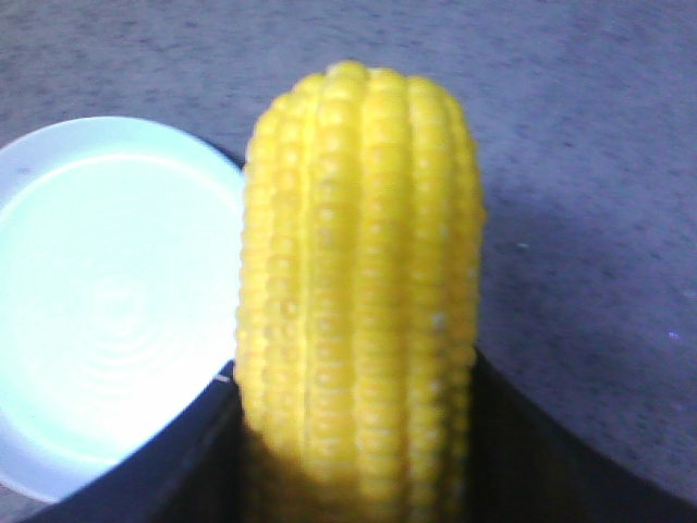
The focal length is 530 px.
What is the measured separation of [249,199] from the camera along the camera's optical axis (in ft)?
0.33

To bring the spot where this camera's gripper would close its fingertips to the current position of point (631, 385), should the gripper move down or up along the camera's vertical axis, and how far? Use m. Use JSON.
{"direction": "down", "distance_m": 0.031}

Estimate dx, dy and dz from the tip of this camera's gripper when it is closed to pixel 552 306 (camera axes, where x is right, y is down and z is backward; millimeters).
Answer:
(97, -4, -143)

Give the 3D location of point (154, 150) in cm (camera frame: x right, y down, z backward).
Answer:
(-9.8, -5.0, -27.7)

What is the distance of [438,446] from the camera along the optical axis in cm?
8.5

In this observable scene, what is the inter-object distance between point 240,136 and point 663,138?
0.710 feet

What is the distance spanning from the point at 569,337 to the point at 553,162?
0.286 ft

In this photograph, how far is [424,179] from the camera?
0.09m

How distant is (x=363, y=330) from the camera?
0.09 meters

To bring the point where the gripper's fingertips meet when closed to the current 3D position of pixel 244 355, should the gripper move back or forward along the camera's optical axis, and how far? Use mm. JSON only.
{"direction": "back", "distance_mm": 20}

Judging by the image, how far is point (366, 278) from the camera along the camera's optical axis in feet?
0.29

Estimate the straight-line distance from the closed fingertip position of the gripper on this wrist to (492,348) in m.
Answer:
0.16

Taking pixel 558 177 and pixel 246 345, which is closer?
pixel 246 345

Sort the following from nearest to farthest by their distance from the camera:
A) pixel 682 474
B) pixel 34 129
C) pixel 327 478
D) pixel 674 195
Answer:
1. pixel 327 478
2. pixel 682 474
3. pixel 674 195
4. pixel 34 129

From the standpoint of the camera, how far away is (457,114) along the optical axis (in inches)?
3.96

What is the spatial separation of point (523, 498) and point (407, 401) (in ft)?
0.09

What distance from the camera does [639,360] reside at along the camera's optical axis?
252mm

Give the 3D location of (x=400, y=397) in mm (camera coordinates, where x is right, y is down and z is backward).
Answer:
(9, 24, -88)

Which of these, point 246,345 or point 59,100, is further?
point 59,100

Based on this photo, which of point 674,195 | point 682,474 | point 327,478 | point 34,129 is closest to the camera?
point 327,478

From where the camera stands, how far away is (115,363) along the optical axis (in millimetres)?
264

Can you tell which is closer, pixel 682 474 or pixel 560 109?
pixel 682 474

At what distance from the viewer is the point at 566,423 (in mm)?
248

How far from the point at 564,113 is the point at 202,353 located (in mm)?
219

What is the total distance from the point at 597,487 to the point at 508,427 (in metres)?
0.02

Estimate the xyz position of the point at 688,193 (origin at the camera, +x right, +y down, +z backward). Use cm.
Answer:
(16.9, -2.7, -26.6)

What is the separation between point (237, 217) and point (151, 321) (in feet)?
0.22
